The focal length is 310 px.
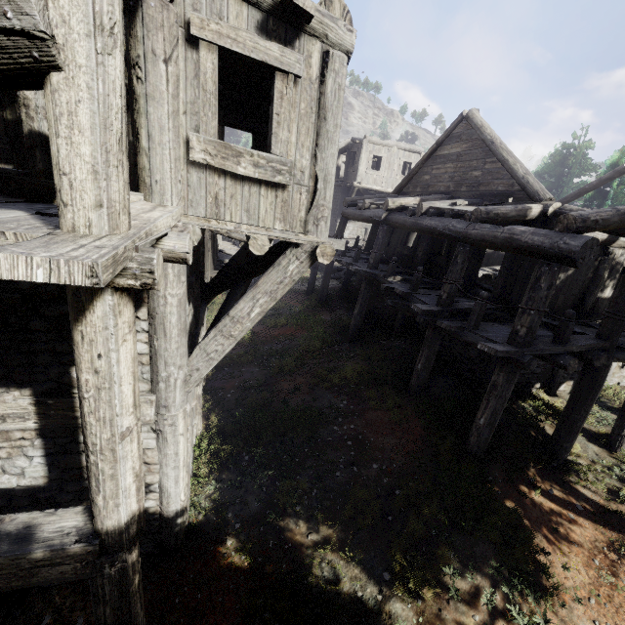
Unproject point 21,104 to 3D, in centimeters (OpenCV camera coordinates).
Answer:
(-481, -343, 517)

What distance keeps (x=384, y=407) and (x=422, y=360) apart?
5.75ft

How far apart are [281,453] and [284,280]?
4.92 m

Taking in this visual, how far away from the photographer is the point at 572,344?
263 inches

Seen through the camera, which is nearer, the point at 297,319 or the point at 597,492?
the point at 597,492

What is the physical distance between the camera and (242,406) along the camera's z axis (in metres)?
9.55

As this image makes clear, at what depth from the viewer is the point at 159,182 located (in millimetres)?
3879

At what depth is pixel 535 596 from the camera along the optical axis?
479 cm

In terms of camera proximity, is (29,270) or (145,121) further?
(145,121)

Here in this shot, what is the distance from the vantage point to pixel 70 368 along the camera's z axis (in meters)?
4.46

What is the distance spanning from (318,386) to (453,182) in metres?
9.27

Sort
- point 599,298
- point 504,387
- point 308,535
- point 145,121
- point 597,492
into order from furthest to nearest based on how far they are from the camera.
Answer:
point 599,298
point 597,492
point 504,387
point 308,535
point 145,121

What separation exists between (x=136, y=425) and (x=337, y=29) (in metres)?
5.05

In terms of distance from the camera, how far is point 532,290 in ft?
20.5

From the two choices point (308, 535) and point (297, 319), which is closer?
point (308, 535)

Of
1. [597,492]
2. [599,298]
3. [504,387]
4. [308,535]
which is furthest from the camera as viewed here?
[599,298]

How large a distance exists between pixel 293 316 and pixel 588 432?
11.6 metres

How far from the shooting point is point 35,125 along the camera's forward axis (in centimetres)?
527

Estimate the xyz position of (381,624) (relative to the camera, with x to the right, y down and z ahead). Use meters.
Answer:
(1.06, 4.79, 4.80)

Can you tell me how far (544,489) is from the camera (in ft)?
23.0

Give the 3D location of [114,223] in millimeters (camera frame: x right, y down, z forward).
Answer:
(-1371, -619, 2166)

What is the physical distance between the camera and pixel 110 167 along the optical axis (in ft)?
6.70

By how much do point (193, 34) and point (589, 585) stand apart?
10217mm
